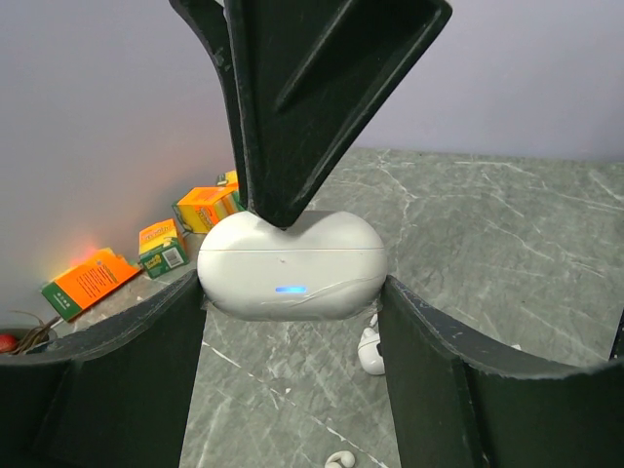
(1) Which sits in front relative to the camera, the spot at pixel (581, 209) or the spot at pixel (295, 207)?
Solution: The spot at pixel (295, 207)
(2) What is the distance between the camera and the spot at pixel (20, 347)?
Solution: 511 millimeters
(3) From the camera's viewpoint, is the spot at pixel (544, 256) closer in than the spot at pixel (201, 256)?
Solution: No
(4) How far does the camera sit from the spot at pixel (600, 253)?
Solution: 460 millimeters
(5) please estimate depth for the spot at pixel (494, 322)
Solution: 420 millimeters
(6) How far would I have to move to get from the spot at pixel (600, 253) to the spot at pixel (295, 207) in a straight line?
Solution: 495 millimeters
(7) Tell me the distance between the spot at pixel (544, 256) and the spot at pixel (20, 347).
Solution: 701 millimeters
